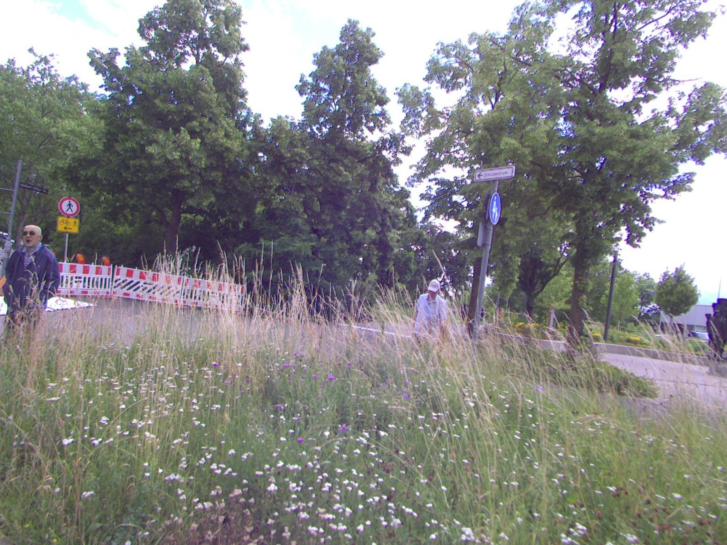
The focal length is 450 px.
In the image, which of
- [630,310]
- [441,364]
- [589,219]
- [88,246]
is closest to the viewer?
[441,364]

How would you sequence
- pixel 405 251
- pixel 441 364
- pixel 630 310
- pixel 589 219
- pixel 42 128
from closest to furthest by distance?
pixel 441 364, pixel 589 219, pixel 42 128, pixel 405 251, pixel 630 310

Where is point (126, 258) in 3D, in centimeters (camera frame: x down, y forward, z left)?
(-55, 1788, 957)

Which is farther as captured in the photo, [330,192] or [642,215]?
[330,192]

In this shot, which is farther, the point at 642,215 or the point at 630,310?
the point at 630,310

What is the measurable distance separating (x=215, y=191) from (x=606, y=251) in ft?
42.3

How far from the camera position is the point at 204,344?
28.9 feet

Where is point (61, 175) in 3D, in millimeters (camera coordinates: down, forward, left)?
(-3191, 15170, 10333)

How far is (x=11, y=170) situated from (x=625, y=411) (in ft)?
116

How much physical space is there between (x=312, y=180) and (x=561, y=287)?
34828mm

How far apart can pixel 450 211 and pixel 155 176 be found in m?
10.2

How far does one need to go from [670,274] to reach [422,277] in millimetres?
21245

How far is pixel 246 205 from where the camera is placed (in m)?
16.9

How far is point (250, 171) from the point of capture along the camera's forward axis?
56.4 ft

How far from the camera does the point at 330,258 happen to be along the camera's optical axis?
17.5 meters

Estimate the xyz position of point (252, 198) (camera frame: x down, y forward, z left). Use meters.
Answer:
(-2.70, 17.06, 4.22)

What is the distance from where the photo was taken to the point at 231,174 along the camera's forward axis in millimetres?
16796

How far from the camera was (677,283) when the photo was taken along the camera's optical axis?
31.3 meters

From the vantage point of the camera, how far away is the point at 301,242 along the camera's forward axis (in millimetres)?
16192

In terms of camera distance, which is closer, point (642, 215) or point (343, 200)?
point (642, 215)

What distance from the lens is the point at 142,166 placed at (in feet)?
49.6

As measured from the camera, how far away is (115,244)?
19.4 meters

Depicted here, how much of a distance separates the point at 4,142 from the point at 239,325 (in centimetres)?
3284
